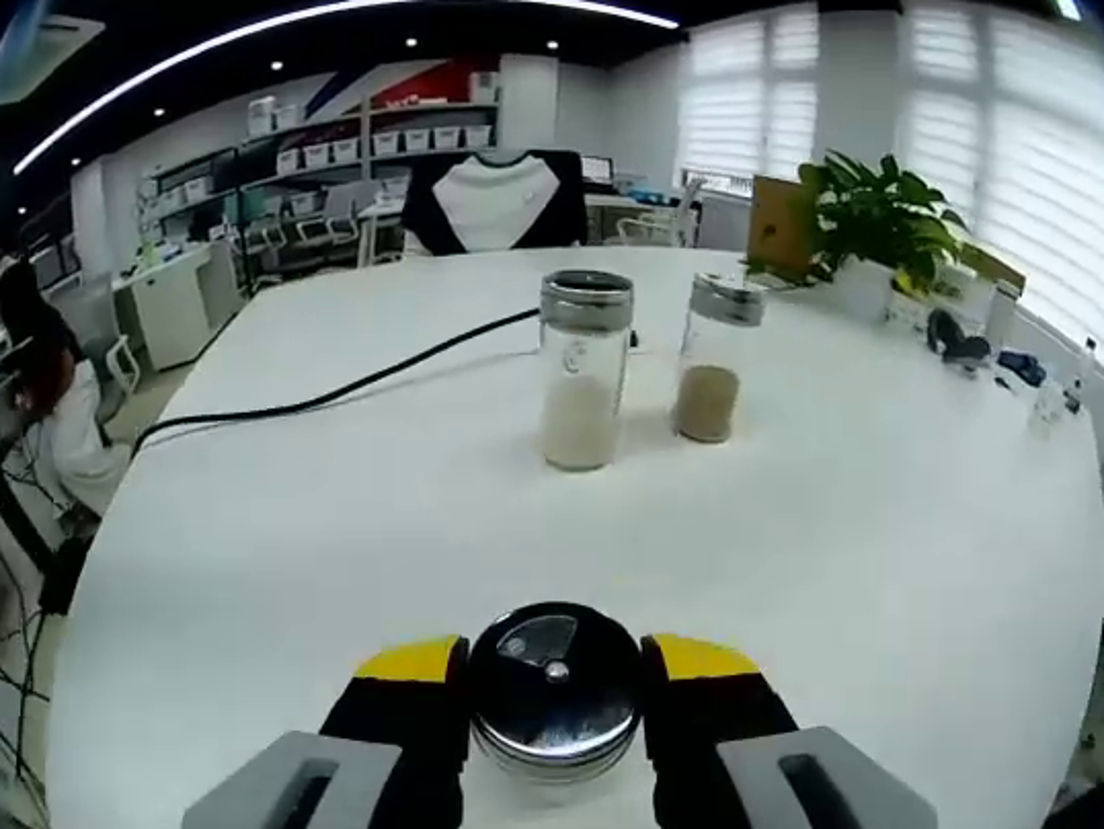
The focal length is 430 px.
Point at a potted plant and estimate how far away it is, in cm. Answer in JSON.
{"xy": [881, 232], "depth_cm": 58.1}
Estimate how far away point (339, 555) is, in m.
0.218
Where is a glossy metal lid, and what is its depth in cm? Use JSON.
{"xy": [557, 667], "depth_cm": 8.8}
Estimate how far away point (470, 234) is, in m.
0.955
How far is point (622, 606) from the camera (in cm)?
20.4
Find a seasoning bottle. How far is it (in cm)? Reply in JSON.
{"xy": [583, 304], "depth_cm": 22.2}
